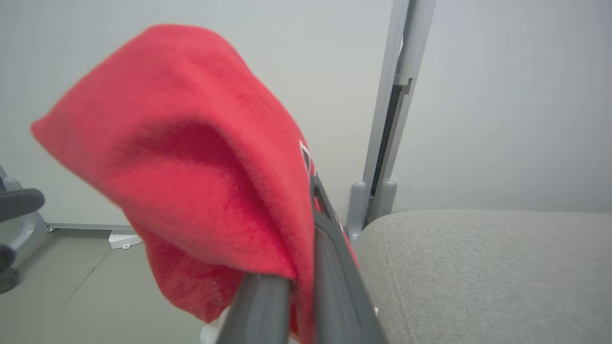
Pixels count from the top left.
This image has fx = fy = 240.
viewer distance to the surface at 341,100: 50.4 cm
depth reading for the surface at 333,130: 53.9 cm
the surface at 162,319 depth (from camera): 52.5 cm
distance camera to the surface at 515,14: 42.3 cm
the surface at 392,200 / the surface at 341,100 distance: 32.1 cm
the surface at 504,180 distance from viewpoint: 62.7 cm
